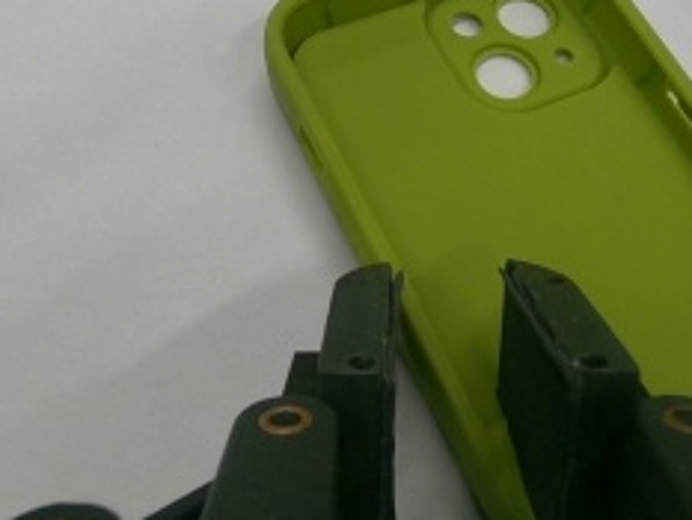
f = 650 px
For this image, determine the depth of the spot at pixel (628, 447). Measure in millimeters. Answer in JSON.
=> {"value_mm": 68}
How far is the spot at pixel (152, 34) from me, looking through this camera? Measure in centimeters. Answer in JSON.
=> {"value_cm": 14.2}
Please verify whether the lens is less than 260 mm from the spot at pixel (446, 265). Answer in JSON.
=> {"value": true}
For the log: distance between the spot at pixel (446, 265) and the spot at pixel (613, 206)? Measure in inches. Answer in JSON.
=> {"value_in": 1.4}
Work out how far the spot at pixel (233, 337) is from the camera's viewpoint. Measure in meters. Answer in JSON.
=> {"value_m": 0.115}
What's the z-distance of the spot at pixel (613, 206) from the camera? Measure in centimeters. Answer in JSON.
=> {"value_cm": 12.5}
